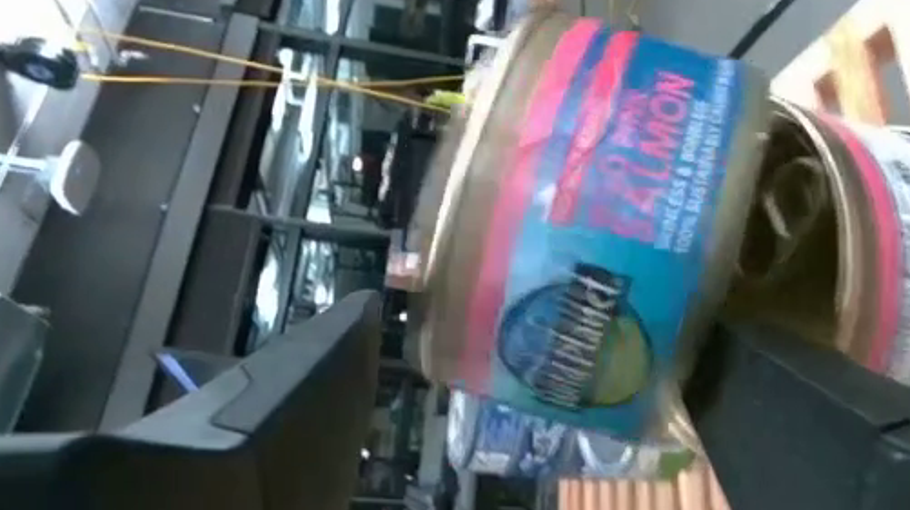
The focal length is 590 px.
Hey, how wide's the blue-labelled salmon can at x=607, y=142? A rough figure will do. about 5 cm
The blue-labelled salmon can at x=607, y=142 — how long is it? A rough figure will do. about 7 cm
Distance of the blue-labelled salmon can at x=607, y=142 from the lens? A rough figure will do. about 9 cm
